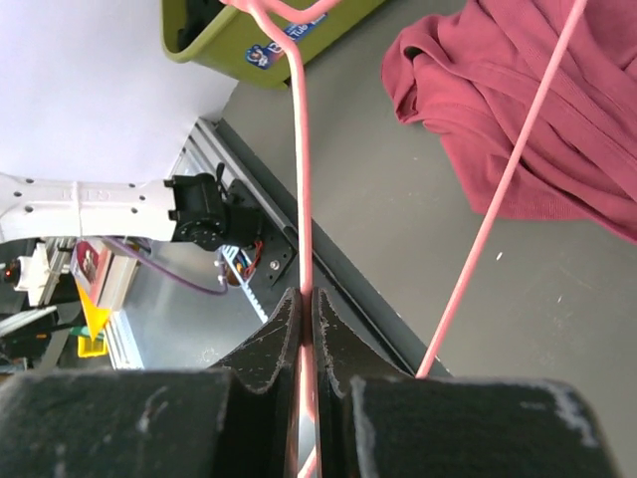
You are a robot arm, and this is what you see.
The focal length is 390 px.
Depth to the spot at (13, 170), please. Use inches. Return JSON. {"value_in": 25.8}
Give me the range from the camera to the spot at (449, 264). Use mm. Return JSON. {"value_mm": 397}
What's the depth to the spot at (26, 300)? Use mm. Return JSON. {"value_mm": 1306}
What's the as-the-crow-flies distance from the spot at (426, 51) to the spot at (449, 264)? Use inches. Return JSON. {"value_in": 8.3}
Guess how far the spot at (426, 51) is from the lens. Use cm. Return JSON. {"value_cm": 37.5}
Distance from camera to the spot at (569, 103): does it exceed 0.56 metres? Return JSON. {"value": false}
